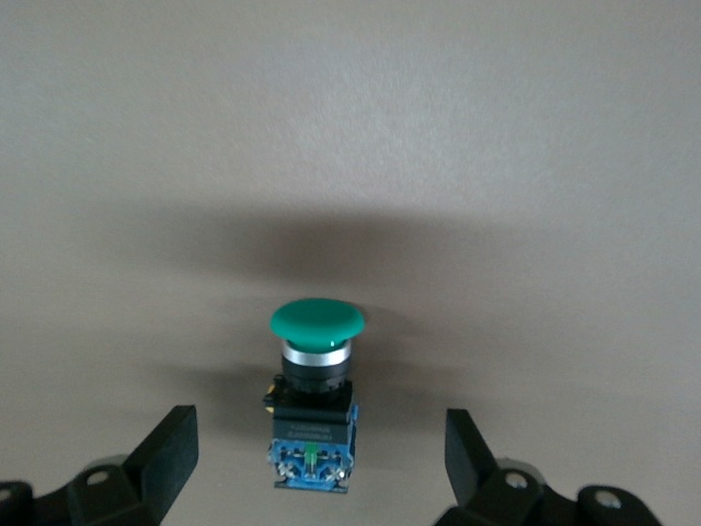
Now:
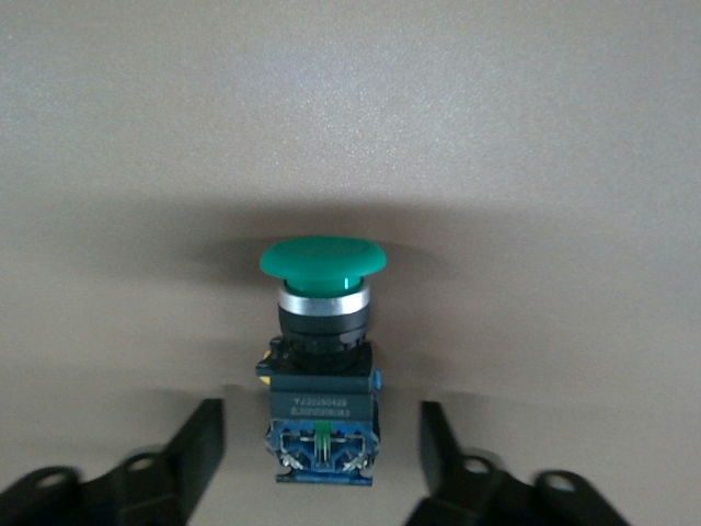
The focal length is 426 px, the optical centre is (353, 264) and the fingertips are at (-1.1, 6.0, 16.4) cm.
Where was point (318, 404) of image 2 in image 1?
[308, 430]
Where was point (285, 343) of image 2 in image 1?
[285, 381]
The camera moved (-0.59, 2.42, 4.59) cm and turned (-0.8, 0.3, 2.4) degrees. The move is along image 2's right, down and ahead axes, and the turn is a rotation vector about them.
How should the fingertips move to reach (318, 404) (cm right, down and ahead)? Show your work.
Match in image 1: (308, 430)
Lens distortion: small
Without the rotation = (308, 430) rotated by (0.8, -0.3, -2.4) degrees = (313, 425)
Parallax in y = 425 − 404 = 21 px
Pixels from centre = 425 − 264 = 161 px
Depth = (focal length × move down − pixels from centre × move ahead) / parallax = (426 × 2.42 − 161 × 4.59) / 21 = (1030.92 − 738.99) / 21 = 291.93 / 21 = 13.9 cm
Right of the camera = (x − centre x) × depth / focal length = (318 − 353) × 13.9 / 426 = -1.1 cm
Down from the camera = (y − centre y) × depth / focal length = (404 − 264) × 13.9 / 426 = 4.6 cm
Offset = (right, down, depth) − fingertips = (-1.1, 4.6, 13.9) − (-1.1, 6.0, 16.4) = (0.0, -1.4, -2.5) cm
If I closed now, would that point be between the fingertips? maybe
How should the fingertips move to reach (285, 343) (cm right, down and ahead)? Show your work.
Match in image 1: (285, 381)
Lens distortion: small
Without the rotation = (285, 381) rotated by (0.8, -0.3, -2.4) degrees = (288, 378)
Parallax in y = 378 − 343 = 35 px
Pixels from centre = 378 − 264 = 114 px
Depth = (focal length × move down − pixels from centre × move ahead) / parallax = (426 × 2.42 − 114 × 4.59) / 35 = (1030.92 − 523.26) / 35 = 507.66 / 35 = 14.5 cm
Right of the camera = (x − centre x) × depth / focal length = (285 − 353) × 14.5 / 426 = -2.3 cm
Down from the camera = (y − centre y) × depth / focal length = (343 − 264) × 14.5 / 426 = 2.7 cm
Offset = (right, down, depth) − fingertips = (-2.3, 2.7, 14.5) − (-1.1, 6.0, 16.4) = (-1.2, -3.3, -1.9) cm
If I closed now, would that point be between the fingertips? no
